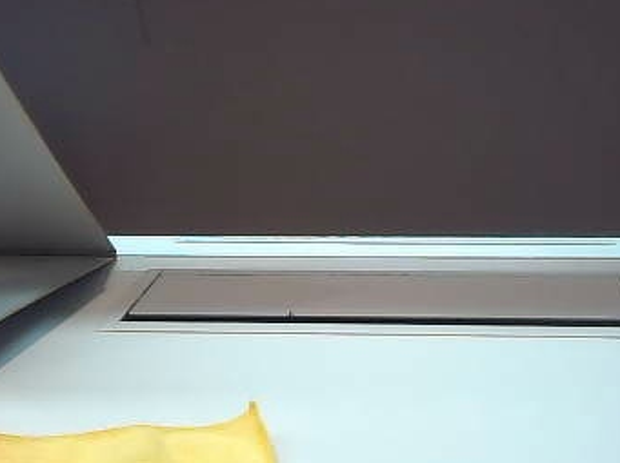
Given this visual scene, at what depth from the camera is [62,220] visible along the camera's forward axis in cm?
63.9

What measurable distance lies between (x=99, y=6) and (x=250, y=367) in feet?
1.031

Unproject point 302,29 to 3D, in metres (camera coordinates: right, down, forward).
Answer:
(-0.005, -0.153, 0.648)

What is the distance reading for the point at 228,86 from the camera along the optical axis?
670mm

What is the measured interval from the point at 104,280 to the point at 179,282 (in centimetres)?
6.2

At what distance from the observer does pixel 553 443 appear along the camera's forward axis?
425 millimetres

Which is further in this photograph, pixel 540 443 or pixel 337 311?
pixel 337 311

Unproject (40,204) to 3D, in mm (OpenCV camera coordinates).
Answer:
(-188, -18, 604)

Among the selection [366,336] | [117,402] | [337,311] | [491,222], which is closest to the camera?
[117,402]

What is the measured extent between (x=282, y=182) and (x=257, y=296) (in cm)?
10.8

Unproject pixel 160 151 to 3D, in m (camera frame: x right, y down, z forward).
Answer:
(-0.121, -0.064, 0.696)

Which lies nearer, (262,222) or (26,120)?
(26,120)

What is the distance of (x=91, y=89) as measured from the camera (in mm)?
686

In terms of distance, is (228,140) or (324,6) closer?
(324,6)

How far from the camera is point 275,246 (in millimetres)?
714

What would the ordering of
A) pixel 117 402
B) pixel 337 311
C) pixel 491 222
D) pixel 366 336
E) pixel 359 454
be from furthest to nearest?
pixel 491 222
pixel 337 311
pixel 366 336
pixel 117 402
pixel 359 454

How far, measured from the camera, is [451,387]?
0.487 m

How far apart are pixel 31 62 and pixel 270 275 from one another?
0.248 meters

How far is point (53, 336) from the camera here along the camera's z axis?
1.925ft

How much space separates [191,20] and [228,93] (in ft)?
0.194

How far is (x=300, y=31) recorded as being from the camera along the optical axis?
0.648 meters

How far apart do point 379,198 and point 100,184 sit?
0.232m

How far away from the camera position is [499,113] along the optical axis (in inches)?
25.56
